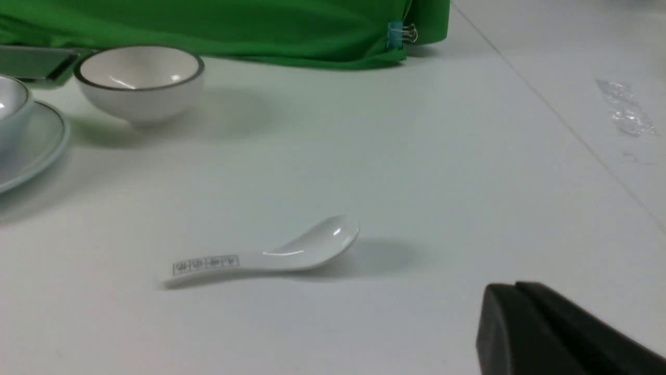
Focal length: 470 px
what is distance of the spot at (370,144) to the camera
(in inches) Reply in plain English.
The z-distance from the camera to the spot at (370,144) is 18.6 inches.
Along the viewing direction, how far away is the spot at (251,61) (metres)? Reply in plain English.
The spot at (251,61) lies at roughly 0.618 metres from the camera.
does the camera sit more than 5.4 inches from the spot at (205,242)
Yes.
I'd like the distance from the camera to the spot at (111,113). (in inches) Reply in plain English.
In camera coordinates, the spot at (111,113) has a depth of 16.5 inches.
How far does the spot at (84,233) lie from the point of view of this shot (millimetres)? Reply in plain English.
The camera sees the spot at (84,233) at a depth of 332 millimetres.
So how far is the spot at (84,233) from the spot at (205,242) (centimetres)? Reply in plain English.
The estimated distance from the spot at (205,242) to the spot at (84,233) is 8.4 centimetres.
